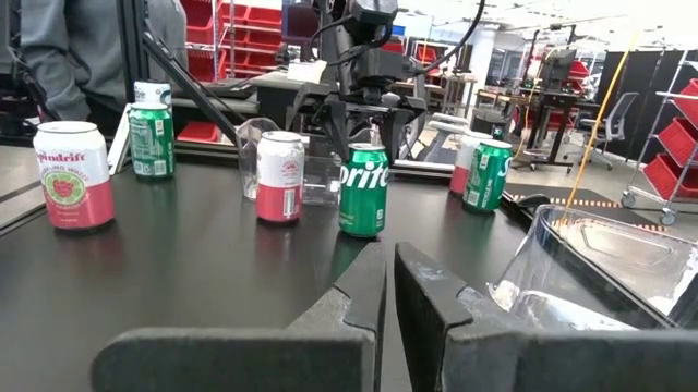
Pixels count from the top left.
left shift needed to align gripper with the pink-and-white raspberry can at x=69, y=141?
Yes.
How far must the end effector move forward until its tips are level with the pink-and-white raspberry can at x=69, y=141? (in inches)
That'd be 11.7 in.
